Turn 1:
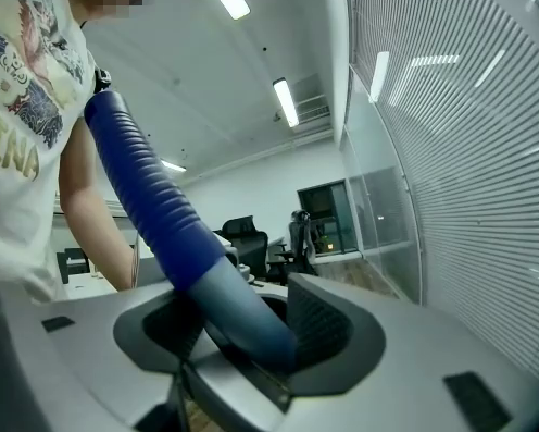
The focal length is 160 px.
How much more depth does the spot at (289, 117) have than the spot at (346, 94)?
around 1.01 metres
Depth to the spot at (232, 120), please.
around 3.48 metres
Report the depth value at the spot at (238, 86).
around 2.56 metres
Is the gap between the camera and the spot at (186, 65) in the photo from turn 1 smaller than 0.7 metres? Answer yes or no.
no
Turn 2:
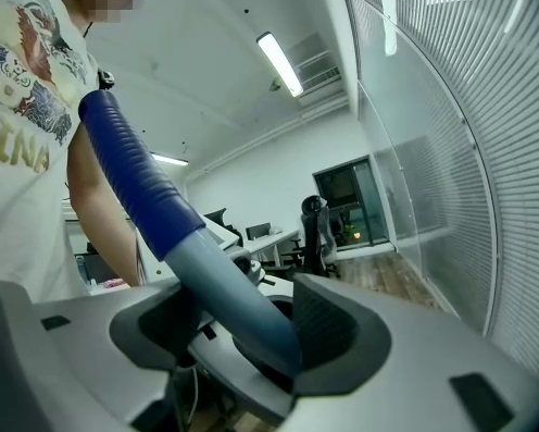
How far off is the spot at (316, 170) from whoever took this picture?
around 3.52 metres
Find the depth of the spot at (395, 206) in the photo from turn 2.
around 2.33 metres
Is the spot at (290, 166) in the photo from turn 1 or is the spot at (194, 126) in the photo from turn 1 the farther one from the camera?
the spot at (290, 166) in the photo from turn 1
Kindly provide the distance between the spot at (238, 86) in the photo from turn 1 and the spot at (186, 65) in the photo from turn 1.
around 1.08 metres
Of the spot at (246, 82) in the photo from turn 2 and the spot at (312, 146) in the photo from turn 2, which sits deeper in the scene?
the spot at (312, 146) in the photo from turn 2
